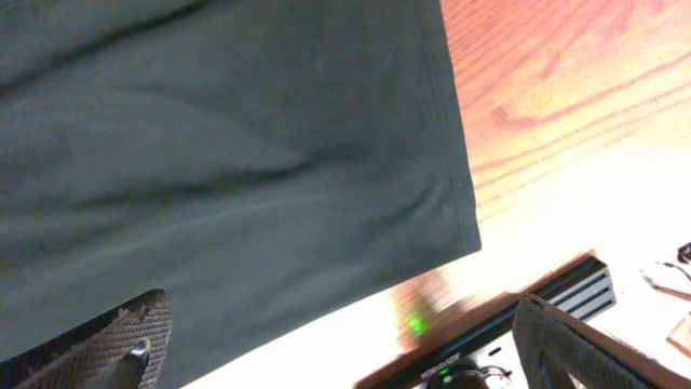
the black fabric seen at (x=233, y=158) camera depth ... 26 cm
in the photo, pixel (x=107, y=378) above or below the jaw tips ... below
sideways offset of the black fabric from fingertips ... left: 8 cm
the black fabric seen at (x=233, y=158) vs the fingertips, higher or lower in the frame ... higher
